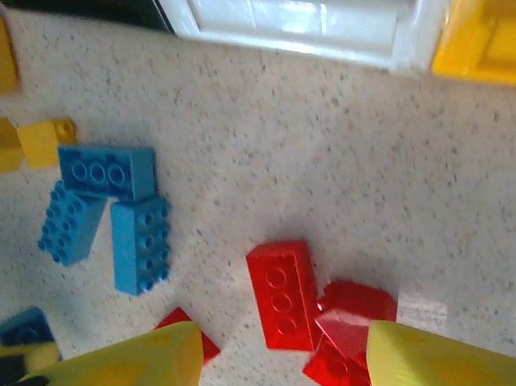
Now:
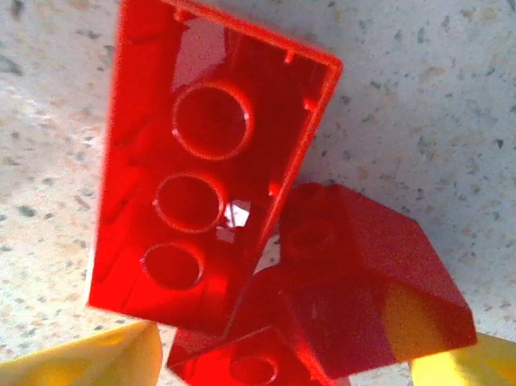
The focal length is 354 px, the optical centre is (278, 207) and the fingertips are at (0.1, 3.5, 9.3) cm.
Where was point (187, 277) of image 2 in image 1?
[292, 329]
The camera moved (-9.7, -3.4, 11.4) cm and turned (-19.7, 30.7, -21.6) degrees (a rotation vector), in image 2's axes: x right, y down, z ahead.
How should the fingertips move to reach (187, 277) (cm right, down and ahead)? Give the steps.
Match in image 1: (292, 329)
Lens distortion: small
Without the rotation = (292, 329) rotated by (19.7, -30.7, 21.6) degrees = (65, 169)
Parallax in x = 65 - 187 = -122 px
Pixels from centre = 65 - 278 = -213 px
Depth = (focal length * move right - pixels from centre * move ahead) / parallax = (354 * (-9.7) - (-213) * 11.4) / (-122) = (-3433.8 - (-2428.2)) / (-122) = -1005.6 / (-122) = 8.2 cm
Right of the camera = (x - centre x) * depth / focal length = (187 - 278) * 8.2 / 354 = -2.1 cm
Down from the camera = (y - centre y) * depth / focal length = (277 - 207) * 8.2 / 354 = 1.6 cm
Offset = (right, down, depth) - fingertips = (-2.1, 1.6, 8.2) - (0.1, 3.5, 9.3) = (-2.2, -1.9, -1.1) cm
Between the fingers? no
